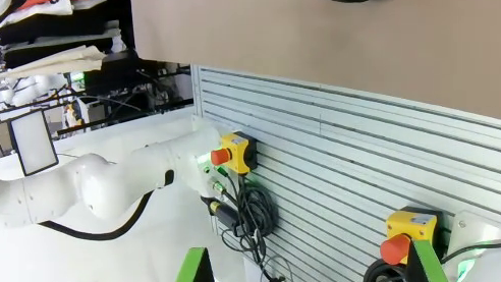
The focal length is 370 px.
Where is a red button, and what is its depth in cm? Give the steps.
Pixel: (395, 248)
Edges: (395, 235), (395, 264)
Apparent size = 264 − 235 = 29 px
Actual size ≈ 4.2 cm
Depth = focal length × actual size / apparent size = 370 × 4.2 / 29 = 53.6 cm
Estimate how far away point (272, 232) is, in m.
0.933
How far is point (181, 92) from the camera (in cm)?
302.1
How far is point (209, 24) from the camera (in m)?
0.636
